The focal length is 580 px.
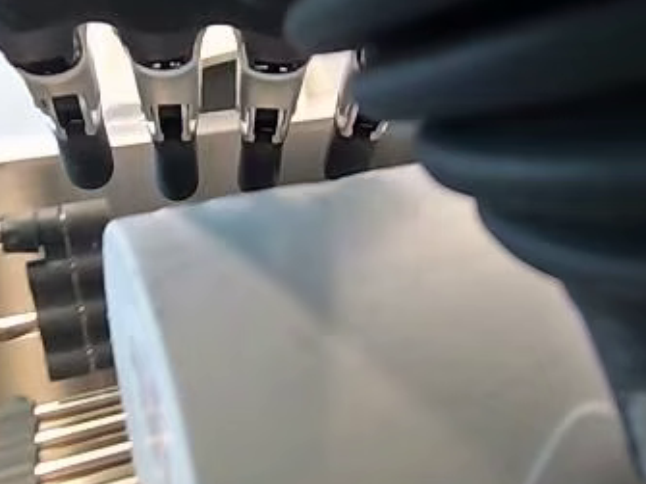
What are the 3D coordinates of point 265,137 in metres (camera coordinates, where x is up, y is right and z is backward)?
(0.032, -0.018, -0.170)

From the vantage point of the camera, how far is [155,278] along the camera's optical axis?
0.09 meters

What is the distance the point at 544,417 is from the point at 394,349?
0.079 feet

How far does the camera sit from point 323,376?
84 millimetres

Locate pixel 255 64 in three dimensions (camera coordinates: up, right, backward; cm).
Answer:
(4.4, -1.7, -13.9)

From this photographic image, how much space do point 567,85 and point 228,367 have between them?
0.06 metres

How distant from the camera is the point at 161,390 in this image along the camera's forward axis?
0.281ft

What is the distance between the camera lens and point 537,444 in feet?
0.30

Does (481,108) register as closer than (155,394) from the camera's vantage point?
Yes

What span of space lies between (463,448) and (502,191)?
4.1 cm

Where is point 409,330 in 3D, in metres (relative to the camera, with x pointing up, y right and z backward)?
(-0.012, 0.012, -0.089)

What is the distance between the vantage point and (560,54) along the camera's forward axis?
52 millimetres

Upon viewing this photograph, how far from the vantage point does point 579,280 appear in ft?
0.22

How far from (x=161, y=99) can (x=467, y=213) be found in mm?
91

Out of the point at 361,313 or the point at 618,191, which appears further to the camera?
the point at 361,313

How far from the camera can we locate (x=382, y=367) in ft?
0.28

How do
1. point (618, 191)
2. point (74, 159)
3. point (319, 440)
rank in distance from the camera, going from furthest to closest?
point (74, 159)
point (319, 440)
point (618, 191)

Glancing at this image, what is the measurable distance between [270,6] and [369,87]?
16 millimetres

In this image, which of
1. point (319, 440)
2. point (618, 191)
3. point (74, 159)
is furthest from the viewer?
point (74, 159)

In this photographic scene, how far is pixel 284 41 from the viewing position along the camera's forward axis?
0.12 meters

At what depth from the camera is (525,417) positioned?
0.09 metres

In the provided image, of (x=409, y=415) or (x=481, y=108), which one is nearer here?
(x=481, y=108)
